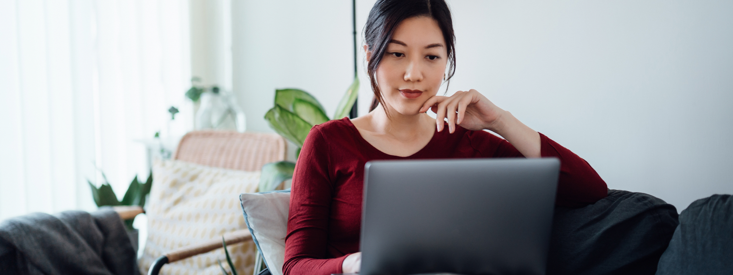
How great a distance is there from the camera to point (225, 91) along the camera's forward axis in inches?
95.3

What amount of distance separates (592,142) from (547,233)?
62 cm

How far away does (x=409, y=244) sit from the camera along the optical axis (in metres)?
0.58

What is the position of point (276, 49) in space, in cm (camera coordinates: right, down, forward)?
(-53, -52, 243)

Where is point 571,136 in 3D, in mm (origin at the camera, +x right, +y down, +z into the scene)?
(590, -2, 1181)

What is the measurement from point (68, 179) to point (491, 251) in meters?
2.15

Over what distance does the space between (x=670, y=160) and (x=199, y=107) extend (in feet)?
7.71

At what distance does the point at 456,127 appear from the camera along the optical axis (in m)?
1.15

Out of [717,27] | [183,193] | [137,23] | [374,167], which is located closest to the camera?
[374,167]

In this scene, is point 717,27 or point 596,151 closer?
point 717,27

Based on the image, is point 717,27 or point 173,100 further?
point 173,100

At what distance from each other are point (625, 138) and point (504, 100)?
1.16 feet

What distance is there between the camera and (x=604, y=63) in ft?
3.55

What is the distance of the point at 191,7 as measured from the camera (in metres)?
2.50

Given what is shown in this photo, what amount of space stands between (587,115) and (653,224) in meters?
0.36

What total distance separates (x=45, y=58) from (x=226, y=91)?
0.86 m

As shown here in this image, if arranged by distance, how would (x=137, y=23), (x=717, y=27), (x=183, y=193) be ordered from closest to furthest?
(x=717, y=27) → (x=183, y=193) → (x=137, y=23)

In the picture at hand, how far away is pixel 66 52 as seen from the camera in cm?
195

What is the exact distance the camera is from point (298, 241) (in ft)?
3.01

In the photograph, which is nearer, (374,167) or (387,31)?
(374,167)

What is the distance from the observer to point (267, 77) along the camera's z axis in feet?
8.24

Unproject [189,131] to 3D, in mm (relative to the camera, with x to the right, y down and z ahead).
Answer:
(-1009, -35, 2340)

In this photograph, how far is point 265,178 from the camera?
150 centimetres
